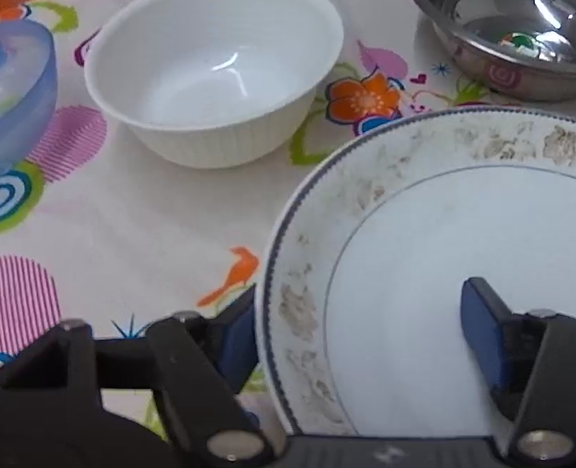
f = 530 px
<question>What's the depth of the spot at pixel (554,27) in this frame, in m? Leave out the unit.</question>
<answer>0.260</answer>
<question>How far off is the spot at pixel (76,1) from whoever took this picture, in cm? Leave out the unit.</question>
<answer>33.3</answer>
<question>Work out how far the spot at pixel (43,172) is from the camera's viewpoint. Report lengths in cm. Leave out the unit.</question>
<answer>24.3</answer>
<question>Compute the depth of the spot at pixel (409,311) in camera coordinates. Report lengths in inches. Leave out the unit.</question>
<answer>6.4</answer>
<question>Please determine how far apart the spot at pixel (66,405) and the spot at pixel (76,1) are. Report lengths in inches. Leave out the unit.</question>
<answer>13.4</answer>
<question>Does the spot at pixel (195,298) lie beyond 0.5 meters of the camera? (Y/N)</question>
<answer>N</answer>
